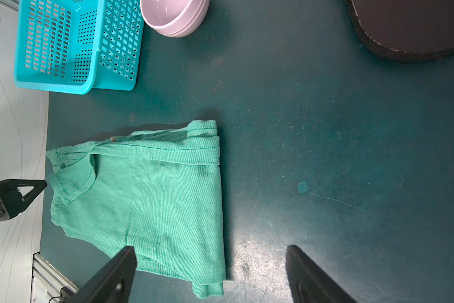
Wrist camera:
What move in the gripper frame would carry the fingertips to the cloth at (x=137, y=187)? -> Left: 0.129 m, then down: 0.116 m, then forward: 0.225 m
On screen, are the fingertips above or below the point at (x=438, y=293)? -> Above
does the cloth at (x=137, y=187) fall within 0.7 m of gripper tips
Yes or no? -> Yes
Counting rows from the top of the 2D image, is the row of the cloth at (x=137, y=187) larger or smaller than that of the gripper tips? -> Smaller
